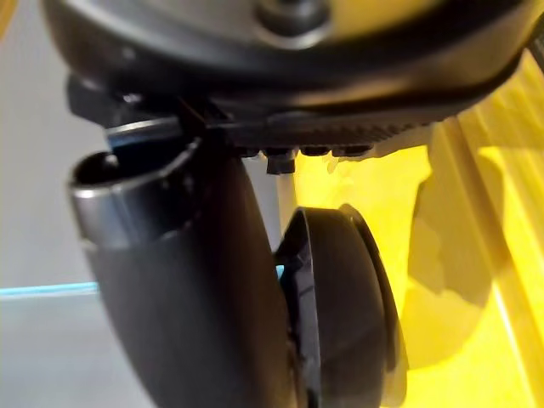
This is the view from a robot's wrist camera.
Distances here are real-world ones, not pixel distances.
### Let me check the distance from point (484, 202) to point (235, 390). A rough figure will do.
The estimated distance from point (235, 390) to point (484, 202) is 10 centimetres.

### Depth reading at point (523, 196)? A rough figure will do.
Looking through the camera, point (523, 196) is about 8 centimetres away.

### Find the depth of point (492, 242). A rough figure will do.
Point (492, 242) lies at roughly 8 centimetres from the camera.

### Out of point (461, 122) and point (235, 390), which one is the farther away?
Between point (461, 122) and point (235, 390), the one lying at greater depth is point (461, 122).

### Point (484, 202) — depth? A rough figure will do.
The estimated depth of point (484, 202) from the camera is 9 centimetres.

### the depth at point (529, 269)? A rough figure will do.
The distance between the lens and point (529, 269) is 7 centimetres.

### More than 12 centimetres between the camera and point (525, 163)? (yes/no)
no

